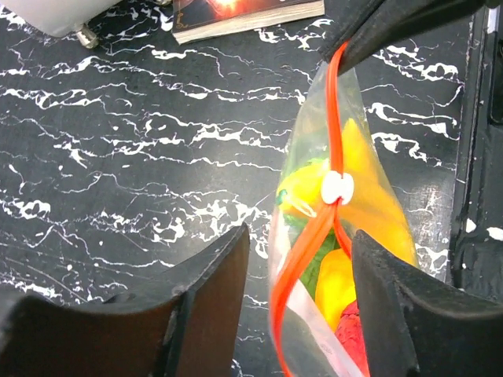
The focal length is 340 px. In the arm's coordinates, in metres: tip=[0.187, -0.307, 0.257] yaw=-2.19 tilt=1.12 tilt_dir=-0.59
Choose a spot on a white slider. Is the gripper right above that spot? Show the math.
White slider: at (337, 188)
Spot straight below the gripper: (299, 235)
Error right in the image ~ 0.018 m
Error up in the image ~ 0.021 m
Image right, in the arm's axes = (cos(yaw), sin(yaw)) = (cos(-2.19), sin(-2.19)) = (-0.580, -0.814)
Image up, in the arm's axes = (-sin(yaw), cos(yaw)) = (0.814, -0.580)
Move = error right * image right + error up * image up = 0.018 * (-0.580, -0.814) + 0.021 * (0.814, -0.580) = (0.007, -0.027) m
New position = tip + move = (0.187, -0.307) + (0.007, -0.027) = (0.194, -0.334) m
Length of the move = sqrt(0.007**2 + (-0.027)**2) = 0.028 m
Lined up (within 0.02 m)? 0.028 >= 0.02, so no
